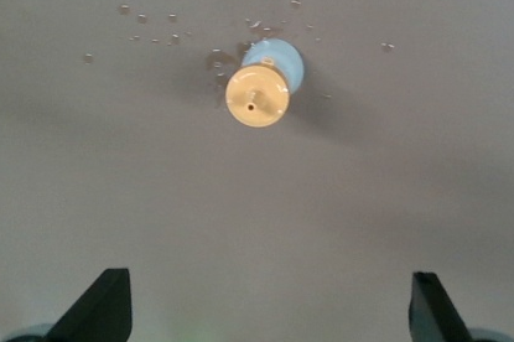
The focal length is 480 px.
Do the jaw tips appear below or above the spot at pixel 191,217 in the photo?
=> The jaw tips appear below the spot at pixel 191,217 in the photo.
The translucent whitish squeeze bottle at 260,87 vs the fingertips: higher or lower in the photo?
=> The translucent whitish squeeze bottle at 260,87 is higher in the photo.
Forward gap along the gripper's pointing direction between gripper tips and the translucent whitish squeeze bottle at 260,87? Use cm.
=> I'd say 24.0 centimeters.
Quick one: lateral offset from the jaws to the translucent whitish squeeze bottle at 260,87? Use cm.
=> 2.5 centimeters to the left to line up with the translucent whitish squeeze bottle at 260,87.
